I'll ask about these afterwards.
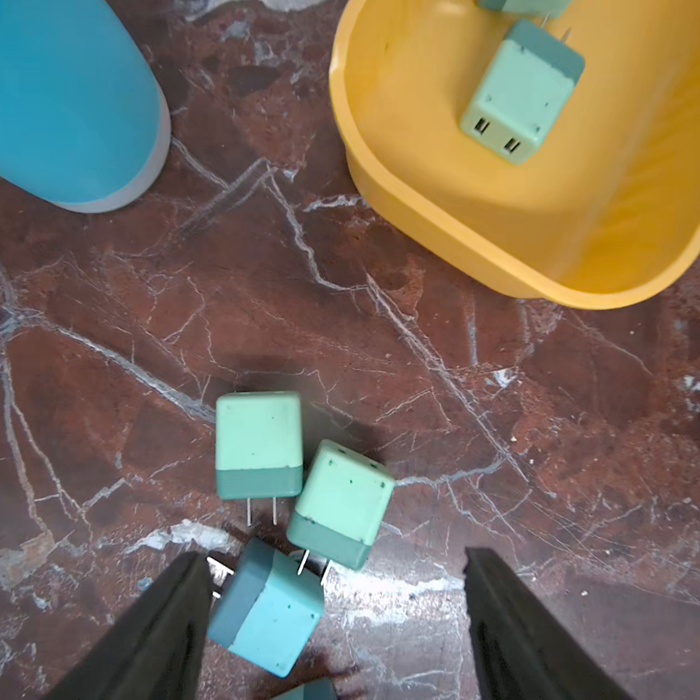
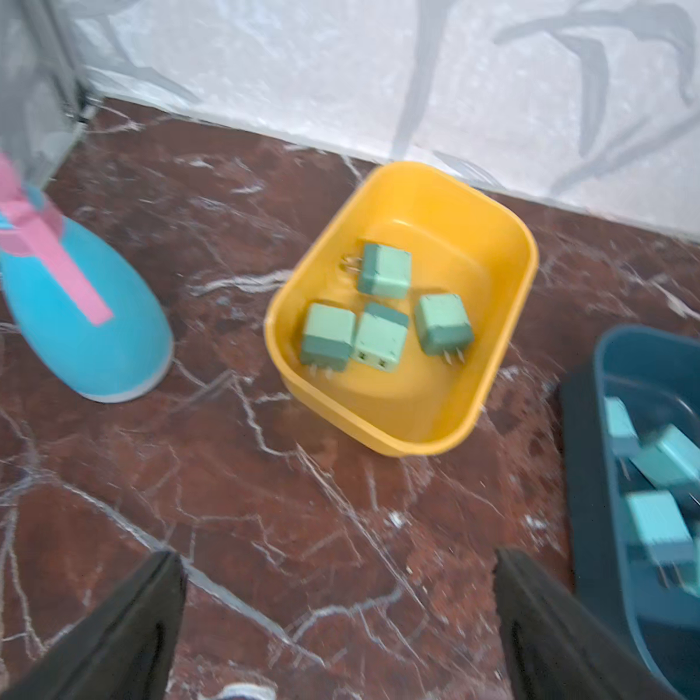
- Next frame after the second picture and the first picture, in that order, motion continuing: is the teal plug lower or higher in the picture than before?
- higher
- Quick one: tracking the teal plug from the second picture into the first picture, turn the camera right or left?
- right
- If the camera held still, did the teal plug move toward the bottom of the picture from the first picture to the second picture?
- yes
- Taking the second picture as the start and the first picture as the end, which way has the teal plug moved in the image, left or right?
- right
